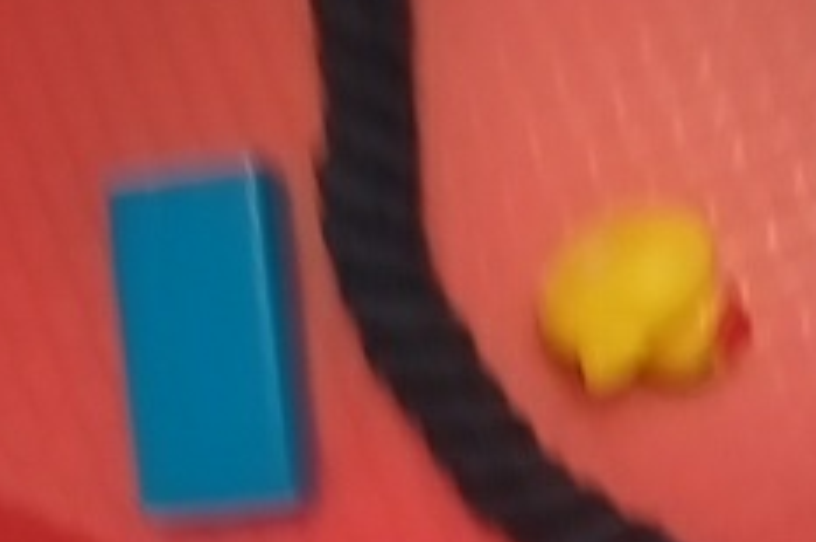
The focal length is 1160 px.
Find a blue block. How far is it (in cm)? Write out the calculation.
Location: (197, 236)
Edges: (195, 171), (228, 515)
Size in pixels = sqrt((228 - 195)**2 + (515 - 171)**2) = 346 px
True size ~ 6.3 cm
Depth = focal length * true size / size in pixels = 1160 * 6.3 / 346 = 21.1 cm
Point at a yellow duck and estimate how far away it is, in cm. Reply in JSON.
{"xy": [635, 305], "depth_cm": 18.8}
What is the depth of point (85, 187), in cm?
22.0
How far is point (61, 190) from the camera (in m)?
0.22
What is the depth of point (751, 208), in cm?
21.0
